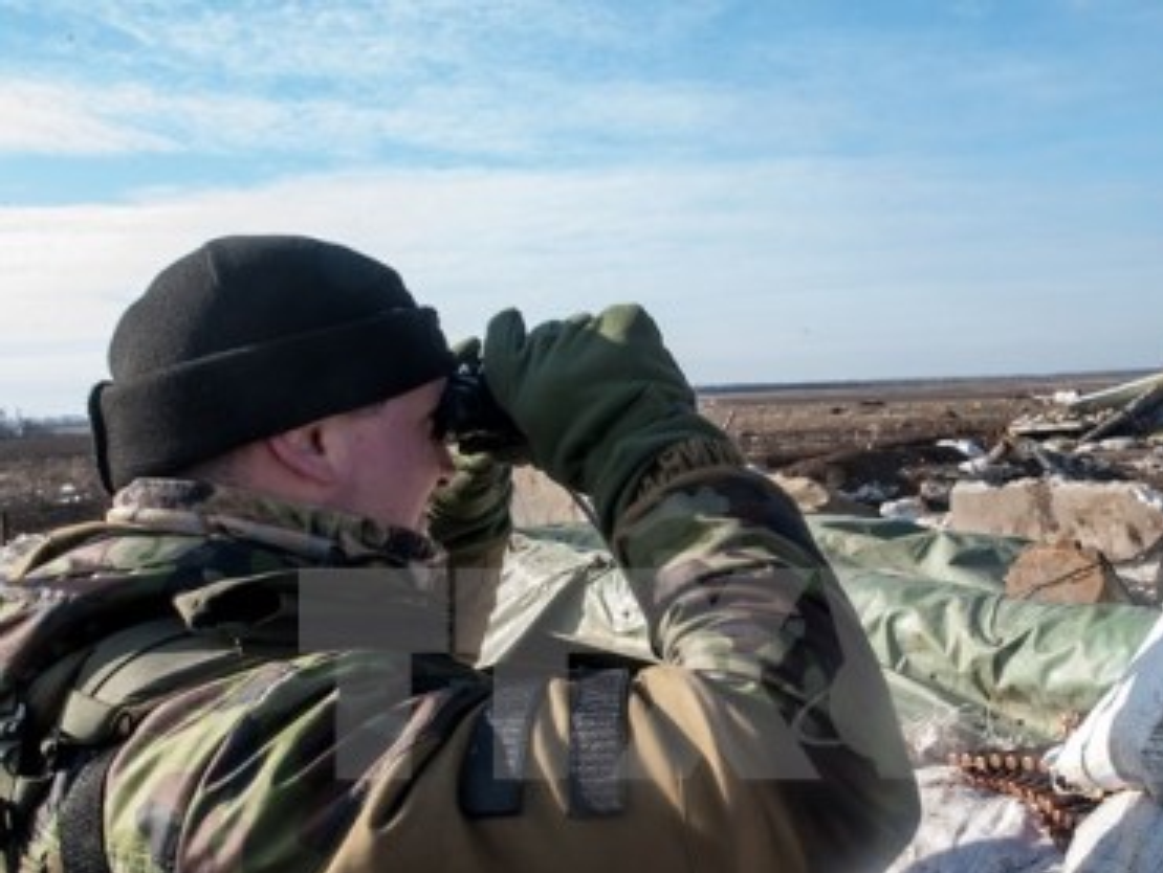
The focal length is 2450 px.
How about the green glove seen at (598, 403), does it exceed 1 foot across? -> No
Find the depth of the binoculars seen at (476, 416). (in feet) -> Around 5.8 feet
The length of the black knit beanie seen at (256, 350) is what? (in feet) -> Around 0.8 feet
